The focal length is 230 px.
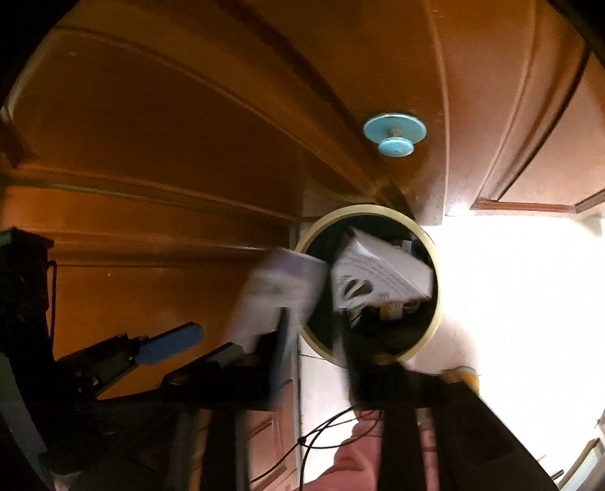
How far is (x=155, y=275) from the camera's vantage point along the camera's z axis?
314 mm

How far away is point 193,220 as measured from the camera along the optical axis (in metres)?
0.36

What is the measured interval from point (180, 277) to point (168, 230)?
85mm

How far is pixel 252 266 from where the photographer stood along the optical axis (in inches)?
19.87

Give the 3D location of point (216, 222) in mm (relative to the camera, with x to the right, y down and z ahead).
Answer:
(-170, -69, 406)

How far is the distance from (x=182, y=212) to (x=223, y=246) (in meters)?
0.12

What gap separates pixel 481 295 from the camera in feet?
1.36

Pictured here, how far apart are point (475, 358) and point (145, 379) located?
2.191 feet

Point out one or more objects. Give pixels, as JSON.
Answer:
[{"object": "white carton", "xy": [280, 291]}, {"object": "folded printed packet", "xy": [382, 268]}]

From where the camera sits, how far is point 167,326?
32.9 centimetres

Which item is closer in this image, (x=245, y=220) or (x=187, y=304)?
(x=187, y=304)

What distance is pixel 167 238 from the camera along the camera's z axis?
1.069ft

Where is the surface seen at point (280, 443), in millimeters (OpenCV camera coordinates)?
(-86, 551, 544)

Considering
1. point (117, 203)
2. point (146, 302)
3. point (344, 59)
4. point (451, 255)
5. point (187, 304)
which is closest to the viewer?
point (344, 59)

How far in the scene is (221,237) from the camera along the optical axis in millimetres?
425

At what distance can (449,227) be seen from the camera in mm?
450

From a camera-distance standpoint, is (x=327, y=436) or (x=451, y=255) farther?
(x=327, y=436)

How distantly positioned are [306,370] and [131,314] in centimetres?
51.4
